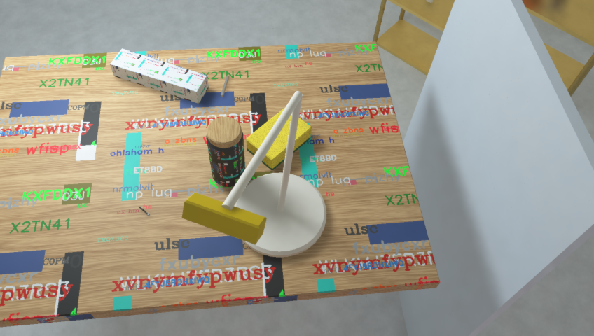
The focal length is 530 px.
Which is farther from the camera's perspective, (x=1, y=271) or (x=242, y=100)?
(x=242, y=100)

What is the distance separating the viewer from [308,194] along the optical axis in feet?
3.219

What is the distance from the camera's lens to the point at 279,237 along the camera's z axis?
3.053 ft

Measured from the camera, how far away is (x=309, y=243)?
3.048 ft

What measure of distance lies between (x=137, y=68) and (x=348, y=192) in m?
0.505

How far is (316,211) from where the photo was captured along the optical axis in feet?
3.157

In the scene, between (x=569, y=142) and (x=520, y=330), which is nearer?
(x=569, y=142)

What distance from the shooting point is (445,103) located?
126.7 centimetres

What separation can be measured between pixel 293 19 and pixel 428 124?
128.1 cm

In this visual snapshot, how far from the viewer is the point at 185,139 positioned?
105.7 centimetres

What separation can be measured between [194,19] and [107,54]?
1342mm

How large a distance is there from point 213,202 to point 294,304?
3.968ft

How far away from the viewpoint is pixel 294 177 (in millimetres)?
1000

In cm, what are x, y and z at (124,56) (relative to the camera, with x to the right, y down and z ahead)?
(-36.2, -23.4, 112.0)

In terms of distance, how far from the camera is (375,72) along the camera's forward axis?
118.1 cm

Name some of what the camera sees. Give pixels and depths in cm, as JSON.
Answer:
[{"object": "jar", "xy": [225, 150], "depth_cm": 89.9}, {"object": "box", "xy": [160, 75], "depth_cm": 109.5}]

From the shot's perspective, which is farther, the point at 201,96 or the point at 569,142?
the point at 201,96

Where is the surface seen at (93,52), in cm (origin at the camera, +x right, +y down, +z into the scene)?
(-87.7, -50.0, 230.2)
